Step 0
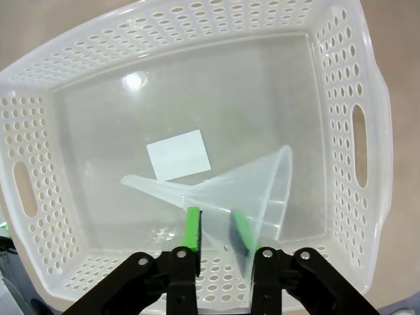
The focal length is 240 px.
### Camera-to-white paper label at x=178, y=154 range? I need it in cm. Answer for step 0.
21.2cm

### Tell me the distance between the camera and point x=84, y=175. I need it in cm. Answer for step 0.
23.0cm

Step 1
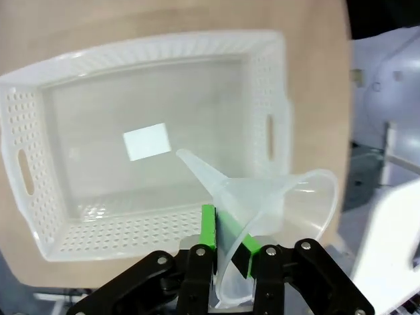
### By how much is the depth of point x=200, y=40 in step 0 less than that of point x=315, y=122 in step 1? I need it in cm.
13.5cm

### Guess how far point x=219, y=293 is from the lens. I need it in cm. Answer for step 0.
16.8cm

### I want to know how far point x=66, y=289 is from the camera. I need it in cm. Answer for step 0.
18.1cm

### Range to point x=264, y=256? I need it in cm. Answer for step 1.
9.8cm

